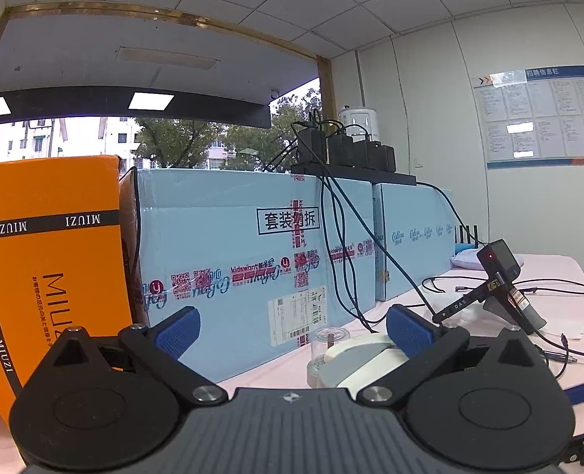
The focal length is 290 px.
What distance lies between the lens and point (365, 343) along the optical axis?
0.481 feet

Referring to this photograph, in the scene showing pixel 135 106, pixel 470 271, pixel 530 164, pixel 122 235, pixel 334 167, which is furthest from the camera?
pixel 135 106

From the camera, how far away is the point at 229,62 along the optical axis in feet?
9.283

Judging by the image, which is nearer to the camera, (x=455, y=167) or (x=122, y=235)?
(x=122, y=235)

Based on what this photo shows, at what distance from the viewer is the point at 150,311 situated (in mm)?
295

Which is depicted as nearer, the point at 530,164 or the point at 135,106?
the point at 530,164

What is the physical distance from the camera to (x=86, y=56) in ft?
6.492

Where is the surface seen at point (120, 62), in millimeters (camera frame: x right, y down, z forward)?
(-1867, -1910, 2316)

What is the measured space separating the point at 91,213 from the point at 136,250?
0.071 meters

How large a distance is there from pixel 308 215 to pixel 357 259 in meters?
0.162

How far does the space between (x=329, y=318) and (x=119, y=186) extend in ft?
1.356

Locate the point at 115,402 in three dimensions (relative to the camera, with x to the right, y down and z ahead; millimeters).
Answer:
(-41, 38, 49)

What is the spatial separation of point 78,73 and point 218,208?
11.454ft

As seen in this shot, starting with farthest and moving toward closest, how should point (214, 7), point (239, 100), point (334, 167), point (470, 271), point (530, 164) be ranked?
point (239, 100)
point (214, 7)
point (530, 164)
point (470, 271)
point (334, 167)

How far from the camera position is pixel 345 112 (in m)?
2.258

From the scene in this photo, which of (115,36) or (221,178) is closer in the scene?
(221,178)

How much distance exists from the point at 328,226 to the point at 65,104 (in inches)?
146.29

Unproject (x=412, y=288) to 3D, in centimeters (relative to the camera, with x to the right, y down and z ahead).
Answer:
(33.5, 14.2, 75.1)

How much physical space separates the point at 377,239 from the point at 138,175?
0.538 m

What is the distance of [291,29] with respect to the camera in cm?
225.9

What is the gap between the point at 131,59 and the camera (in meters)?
2.339

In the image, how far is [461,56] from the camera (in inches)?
72.49

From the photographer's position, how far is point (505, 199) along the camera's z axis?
1805mm
